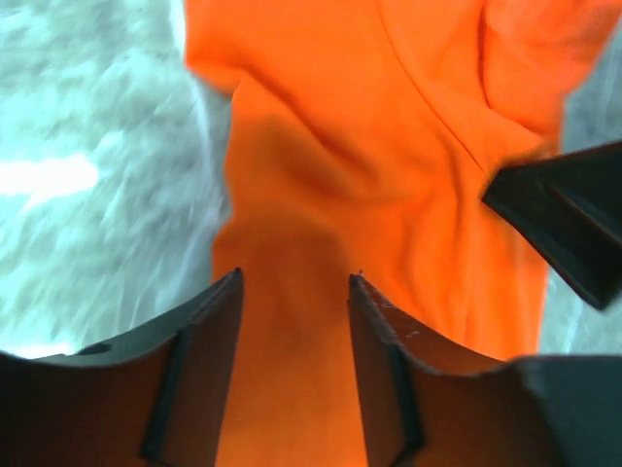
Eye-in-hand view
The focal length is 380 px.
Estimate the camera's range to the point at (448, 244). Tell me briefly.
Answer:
Approximately 193 mm.
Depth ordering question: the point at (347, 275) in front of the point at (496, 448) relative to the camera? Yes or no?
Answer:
no
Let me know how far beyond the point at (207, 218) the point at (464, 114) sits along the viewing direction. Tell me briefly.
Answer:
About 27 mm further away.
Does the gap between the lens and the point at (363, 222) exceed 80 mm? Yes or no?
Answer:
yes
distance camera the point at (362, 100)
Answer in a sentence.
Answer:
I'd say 164 mm.
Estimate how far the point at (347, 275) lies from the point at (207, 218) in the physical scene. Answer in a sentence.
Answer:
It's about 66 mm.
